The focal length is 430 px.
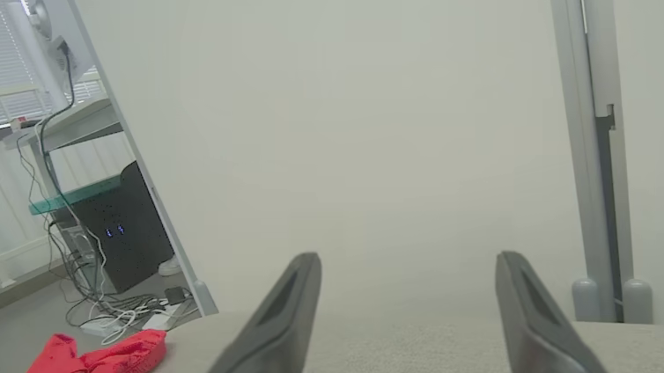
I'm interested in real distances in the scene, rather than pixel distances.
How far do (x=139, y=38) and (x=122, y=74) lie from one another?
118 millimetres

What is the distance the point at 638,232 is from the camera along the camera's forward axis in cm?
54.9

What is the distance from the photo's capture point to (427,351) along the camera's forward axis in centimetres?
37.7

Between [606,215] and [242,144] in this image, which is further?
[242,144]

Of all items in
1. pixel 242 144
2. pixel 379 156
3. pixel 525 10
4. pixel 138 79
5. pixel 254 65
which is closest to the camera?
pixel 525 10

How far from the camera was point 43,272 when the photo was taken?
2.559 metres

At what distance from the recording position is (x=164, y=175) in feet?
3.739

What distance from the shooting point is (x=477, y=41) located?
60.8 centimetres

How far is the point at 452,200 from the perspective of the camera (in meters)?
0.705

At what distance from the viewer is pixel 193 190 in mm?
1095

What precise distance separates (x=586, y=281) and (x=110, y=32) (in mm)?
1100

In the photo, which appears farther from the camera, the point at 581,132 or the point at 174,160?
the point at 174,160

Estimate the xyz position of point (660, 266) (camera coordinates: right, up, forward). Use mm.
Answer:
(464, -112, 542)

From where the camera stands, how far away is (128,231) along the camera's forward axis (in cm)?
207.4

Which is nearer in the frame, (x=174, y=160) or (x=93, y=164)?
(x=174, y=160)

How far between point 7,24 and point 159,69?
226.6 cm

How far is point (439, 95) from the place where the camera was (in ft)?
2.184

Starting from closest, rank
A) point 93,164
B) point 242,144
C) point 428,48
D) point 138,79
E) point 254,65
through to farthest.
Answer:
point 428,48, point 254,65, point 242,144, point 138,79, point 93,164

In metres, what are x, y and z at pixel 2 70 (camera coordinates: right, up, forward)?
(-1.796, 0.627, 2.702)

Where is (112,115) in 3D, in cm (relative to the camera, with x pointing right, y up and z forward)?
(-62.8, 20.1, 138.8)

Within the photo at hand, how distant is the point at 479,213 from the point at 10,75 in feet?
9.640

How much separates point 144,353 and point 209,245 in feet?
2.096

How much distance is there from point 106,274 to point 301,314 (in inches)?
83.56
